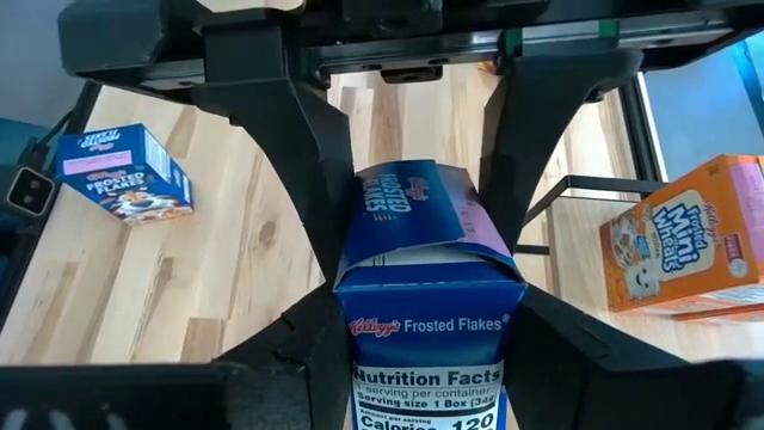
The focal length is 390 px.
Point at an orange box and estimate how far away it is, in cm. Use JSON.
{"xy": [683, 243], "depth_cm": 23.4}
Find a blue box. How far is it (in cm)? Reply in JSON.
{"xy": [115, 165], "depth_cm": 34.2}
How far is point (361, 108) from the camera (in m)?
0.528
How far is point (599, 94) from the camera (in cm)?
9.9
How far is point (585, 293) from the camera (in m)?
0.303
